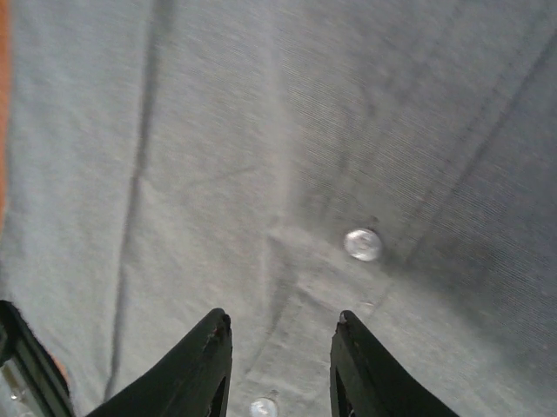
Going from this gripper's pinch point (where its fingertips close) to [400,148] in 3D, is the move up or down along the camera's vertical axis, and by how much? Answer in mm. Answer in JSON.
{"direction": "up", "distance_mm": 51}

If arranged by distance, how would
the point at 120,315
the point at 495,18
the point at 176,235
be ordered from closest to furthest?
1. the point at 495,18
2. the point at 176,235
3. the point at 120,315

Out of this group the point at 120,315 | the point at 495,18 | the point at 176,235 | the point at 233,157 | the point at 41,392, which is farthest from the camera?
the point at 41,392

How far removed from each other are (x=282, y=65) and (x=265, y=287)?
87 mm

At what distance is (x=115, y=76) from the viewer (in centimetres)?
16.6

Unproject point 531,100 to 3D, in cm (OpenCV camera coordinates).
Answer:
(6.5, -2.7, 8.7)

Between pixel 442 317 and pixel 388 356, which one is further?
pixel 442 317

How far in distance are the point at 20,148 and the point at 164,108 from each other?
0.461 ft

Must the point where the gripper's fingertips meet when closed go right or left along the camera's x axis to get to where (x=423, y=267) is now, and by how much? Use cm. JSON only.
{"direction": "right", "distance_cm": 4.4}

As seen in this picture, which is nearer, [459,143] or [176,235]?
[459,143]

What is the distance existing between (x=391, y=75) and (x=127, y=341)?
0.203 metres

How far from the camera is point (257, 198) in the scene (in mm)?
136

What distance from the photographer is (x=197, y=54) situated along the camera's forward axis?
139 millimetres

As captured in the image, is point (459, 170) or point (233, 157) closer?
point (459, 170)

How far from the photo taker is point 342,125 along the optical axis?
0.114m

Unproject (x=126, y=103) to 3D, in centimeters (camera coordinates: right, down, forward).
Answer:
(-7.4, -5.1, 16.6)

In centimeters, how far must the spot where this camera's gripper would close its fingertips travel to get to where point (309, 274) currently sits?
3.6

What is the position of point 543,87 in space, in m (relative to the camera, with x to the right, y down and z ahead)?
(0.067, -0.030, 0.085)

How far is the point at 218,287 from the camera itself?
0.157 meters

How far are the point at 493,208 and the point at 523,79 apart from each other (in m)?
0.034

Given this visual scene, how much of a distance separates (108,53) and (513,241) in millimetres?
186

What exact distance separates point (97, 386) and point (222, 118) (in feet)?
0.692

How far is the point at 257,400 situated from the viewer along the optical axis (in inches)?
6.16

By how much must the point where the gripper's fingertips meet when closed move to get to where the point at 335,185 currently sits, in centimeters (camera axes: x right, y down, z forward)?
(1.8, -4.0, 2.2)

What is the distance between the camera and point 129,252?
0.187 meters

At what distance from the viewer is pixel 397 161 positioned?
0.106m

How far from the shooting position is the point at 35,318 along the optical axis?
25.6 cm
